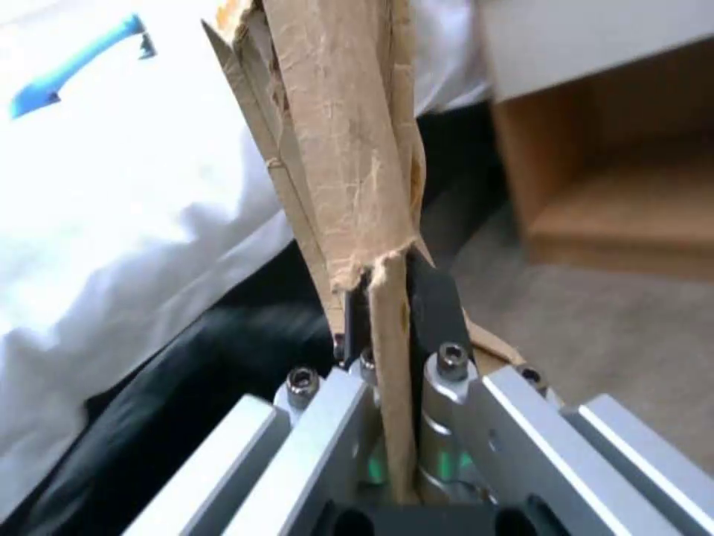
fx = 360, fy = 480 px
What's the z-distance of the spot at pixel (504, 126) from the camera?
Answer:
It's roughly 67.5 centimetres from the lens.
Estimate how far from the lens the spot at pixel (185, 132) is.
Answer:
Its depth is about 43.2 centimetres.
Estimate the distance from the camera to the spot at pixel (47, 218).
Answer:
The spot at pixel (47, 218) sits about 36.3 centimetres away.
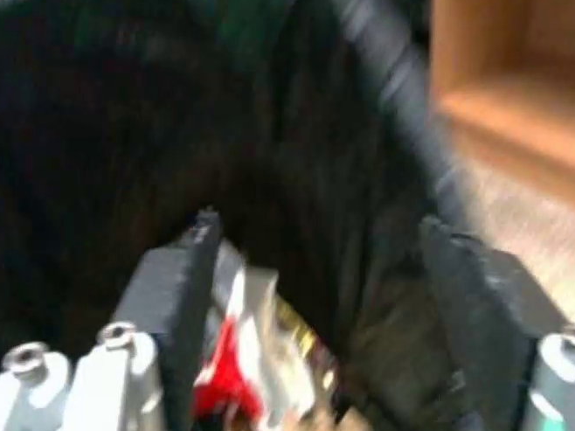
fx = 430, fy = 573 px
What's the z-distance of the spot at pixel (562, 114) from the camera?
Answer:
It's roughly 77.3 centimetres from the lens.
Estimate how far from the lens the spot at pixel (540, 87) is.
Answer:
Its depth is about 85.8 centimetres.
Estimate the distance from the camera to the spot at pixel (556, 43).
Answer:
The spot at pixel (556, 43) sits about 93.8 centimetres away.
